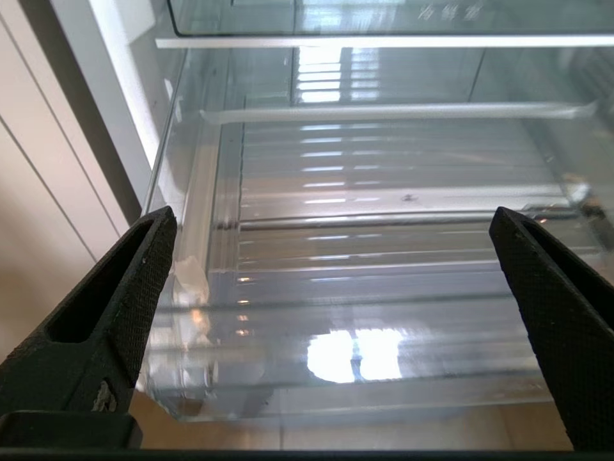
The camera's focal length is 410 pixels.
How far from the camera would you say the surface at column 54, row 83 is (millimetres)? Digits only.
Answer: 371
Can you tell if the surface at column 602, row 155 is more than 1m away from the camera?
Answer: No.
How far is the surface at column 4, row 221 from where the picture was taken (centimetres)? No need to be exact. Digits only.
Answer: 51
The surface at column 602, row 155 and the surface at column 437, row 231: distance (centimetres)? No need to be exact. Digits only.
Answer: 20
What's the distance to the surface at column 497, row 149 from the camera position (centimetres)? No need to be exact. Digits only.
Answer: 52
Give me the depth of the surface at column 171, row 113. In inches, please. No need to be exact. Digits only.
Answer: 16
